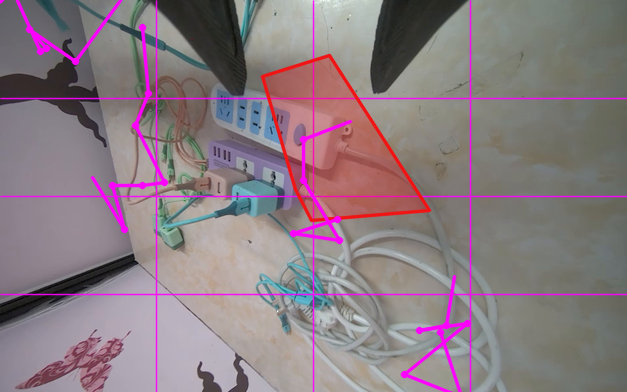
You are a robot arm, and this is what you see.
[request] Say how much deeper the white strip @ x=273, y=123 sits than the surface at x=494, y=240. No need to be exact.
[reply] Roughly 6 centimetres.
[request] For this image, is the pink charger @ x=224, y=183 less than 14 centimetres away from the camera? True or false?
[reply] False.
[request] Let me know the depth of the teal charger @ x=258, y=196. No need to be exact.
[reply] Roughly 23 centimetres.
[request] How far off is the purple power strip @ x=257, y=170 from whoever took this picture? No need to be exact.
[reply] Roughly 28 centimetres.
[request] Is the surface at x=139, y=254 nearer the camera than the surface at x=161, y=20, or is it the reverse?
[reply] The surface at x=161, y=20.
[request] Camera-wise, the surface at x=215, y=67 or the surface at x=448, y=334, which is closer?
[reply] The surface at x=215, y=67.
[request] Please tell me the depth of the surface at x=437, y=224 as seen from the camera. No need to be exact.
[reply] Roughly 20 centimetres.
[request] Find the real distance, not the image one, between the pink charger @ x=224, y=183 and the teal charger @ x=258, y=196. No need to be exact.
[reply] Roughly 5 centimetres.
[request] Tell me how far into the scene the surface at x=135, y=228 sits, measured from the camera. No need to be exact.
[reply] Roughly 67 centimetres.
